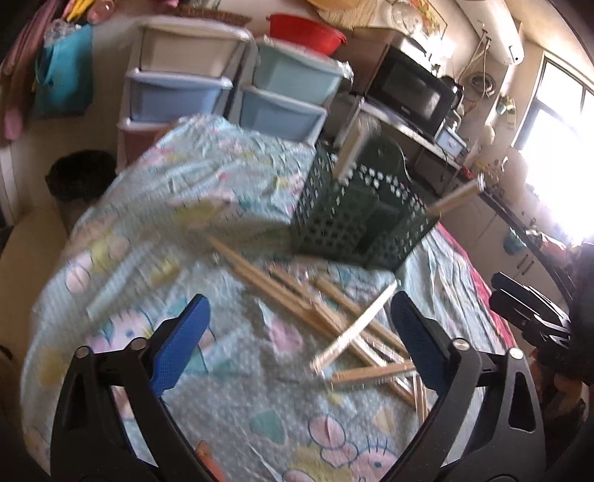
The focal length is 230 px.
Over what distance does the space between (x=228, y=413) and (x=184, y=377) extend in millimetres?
41

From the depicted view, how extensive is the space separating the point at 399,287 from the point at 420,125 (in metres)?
0.829

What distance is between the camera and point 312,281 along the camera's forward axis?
0.252m

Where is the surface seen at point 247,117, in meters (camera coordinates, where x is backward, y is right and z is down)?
(-0.673, -0.160, -0.391)

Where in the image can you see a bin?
(80,178)

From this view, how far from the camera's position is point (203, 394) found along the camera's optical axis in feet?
0.407

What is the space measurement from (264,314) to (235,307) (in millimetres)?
27

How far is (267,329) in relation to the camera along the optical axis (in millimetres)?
186

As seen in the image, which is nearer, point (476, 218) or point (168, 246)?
point (168, 246)

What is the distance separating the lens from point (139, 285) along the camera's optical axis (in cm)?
16.4

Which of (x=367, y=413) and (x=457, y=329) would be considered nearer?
(x=367, y=413)

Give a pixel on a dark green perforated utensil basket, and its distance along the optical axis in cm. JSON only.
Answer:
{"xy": [356, 215], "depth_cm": 25.1}

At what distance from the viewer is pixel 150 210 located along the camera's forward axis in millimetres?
233

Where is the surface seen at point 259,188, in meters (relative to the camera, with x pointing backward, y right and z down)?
(-0.365, -0.060, -0.078)

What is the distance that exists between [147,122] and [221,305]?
0.655 meters

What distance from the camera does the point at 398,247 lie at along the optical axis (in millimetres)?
299

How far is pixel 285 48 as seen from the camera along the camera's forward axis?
496 mm

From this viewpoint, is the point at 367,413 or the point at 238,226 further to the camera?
the point at 238,226

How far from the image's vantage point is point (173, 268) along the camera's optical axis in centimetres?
19.4
